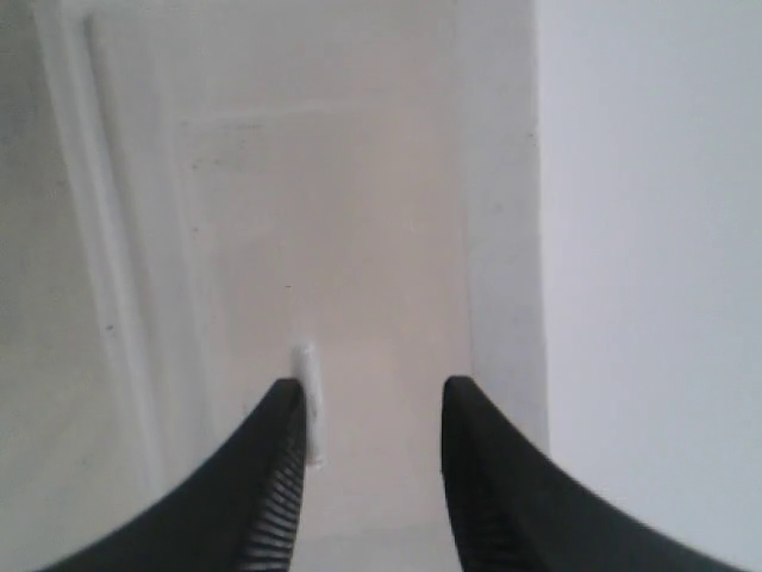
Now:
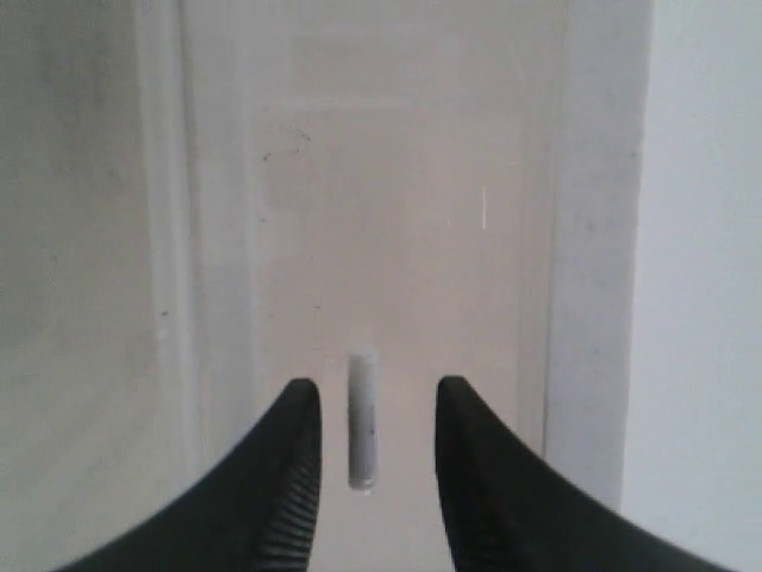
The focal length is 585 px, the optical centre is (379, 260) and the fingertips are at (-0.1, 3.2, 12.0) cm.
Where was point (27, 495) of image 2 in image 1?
[17, 501]
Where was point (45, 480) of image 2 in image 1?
[32, 486]
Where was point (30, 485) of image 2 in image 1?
[18, 492]
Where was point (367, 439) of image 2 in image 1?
[313, 420]
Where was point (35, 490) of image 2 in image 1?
[23, 496]
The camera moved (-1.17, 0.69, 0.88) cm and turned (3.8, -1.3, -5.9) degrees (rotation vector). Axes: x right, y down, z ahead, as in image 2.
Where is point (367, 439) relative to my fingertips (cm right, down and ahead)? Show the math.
In image 1: (313, 420)
Lens distortion: small
Corrected for the turn = (313, 420) rotated by (-3.8, 1.3, 5.9) degrees = (307, 455)
Parallax in x = 307 - 367 = -60 px
Pixels from centre = 307 - 379 = -72 px
Depth = (focal length × move right - pixels from centre × move ahead) / parallax = (585 × (-1.17) - (-72) × 0.88) / (-60) = (-684.45 - (-63.36)) / (-60) = -621.09 / (-60) = 10.4 cm
Right of the camera = (x - centre x) × depth / focal length = (367 - 379) × 10.4 / 585 = -0.2 cm
Down from the camera = (y - centre y) × depth / focal length = (439 - 260) × 10.4 / 585 = 3.2 cm
Offset = (right, down, depth) - fingertips = (-0.2, 3.2, 10.4) - (-0.1, 3.2, 12.0) = (-0.1, 0.0, -1.6) cm
Between the fingers? yes
